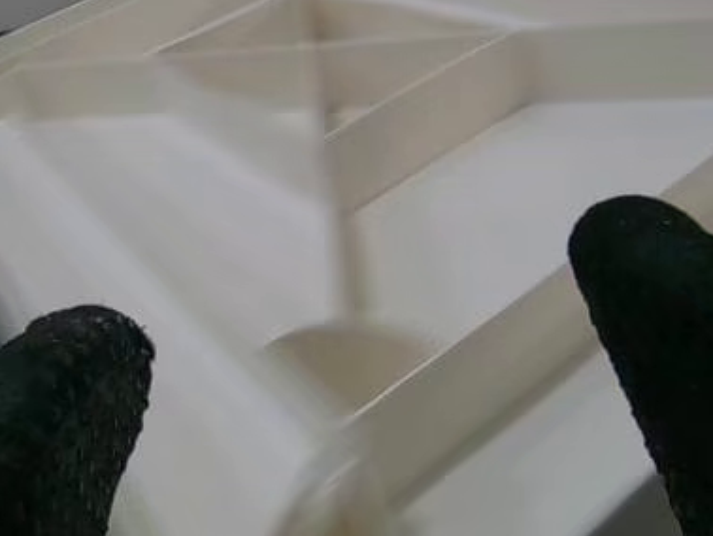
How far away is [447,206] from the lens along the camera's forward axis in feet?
0.89

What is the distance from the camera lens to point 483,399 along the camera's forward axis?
17.8cm

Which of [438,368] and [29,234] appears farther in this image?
[29,234]

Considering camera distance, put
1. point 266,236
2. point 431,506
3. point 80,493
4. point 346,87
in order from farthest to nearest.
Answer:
point 346,87
point 266,236
point 431,506
point 80,493

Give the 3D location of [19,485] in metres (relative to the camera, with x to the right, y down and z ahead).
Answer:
(-0.029, 0.019, 0.067)

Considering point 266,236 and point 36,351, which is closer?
point 36,351

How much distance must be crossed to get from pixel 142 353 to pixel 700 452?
66mm

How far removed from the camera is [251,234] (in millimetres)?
273

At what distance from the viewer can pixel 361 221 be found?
0.27 m

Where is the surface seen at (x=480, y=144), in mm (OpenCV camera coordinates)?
(48, -48, 301)

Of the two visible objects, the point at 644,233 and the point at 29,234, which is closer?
the point at 644,233

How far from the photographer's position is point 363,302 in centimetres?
23.1

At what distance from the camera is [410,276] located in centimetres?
23.9

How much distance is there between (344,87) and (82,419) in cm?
28.1

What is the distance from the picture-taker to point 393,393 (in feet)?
0.55

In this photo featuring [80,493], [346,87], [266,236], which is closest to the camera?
[80,493]

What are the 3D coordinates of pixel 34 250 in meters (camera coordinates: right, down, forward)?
(-0.122, -0.007, 0.290)

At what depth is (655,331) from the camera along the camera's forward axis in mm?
83

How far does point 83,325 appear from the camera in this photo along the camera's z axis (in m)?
0.09

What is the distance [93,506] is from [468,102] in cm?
24.8

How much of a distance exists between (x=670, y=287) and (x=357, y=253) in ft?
0.59

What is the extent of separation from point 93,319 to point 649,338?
0.06 metres
